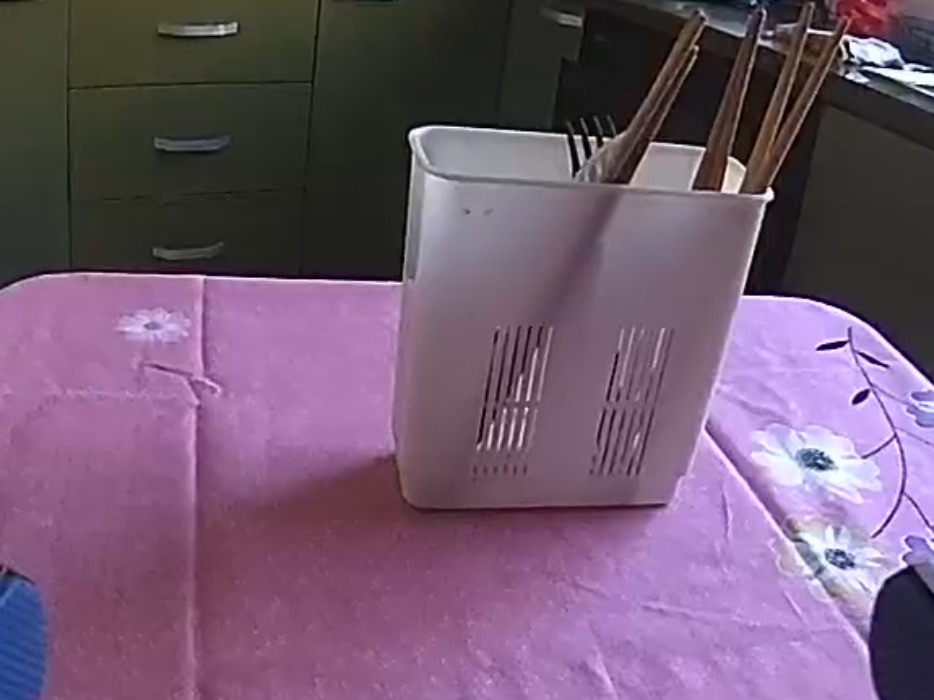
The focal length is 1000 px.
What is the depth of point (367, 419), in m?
0.50
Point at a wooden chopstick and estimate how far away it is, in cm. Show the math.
Pixel: (632, 142)
Edges: (609, 183), (703, 25)
Size in pixels = sqrt((703 - 609)^2 + (183 - 25)^2) = 184 px
True size: about 6.9 cm
Distance = focal length * true size / size in pixels = 1000 * 6.9 / 184 = 37.5 cm
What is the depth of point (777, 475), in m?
0.49
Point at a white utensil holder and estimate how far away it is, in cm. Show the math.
Pixel: (569, 311)
Edges: (401, 315), (727, 335)
Size in pixels = sqrt((727 - 401)^2 + (335 - 315)^2) = 327 px
True size: about 13.7 cm
Distance = focal length * true size / size in pixels = 1000 * 13.7 / 327 = 41.9 cm
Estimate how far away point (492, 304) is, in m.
0.39
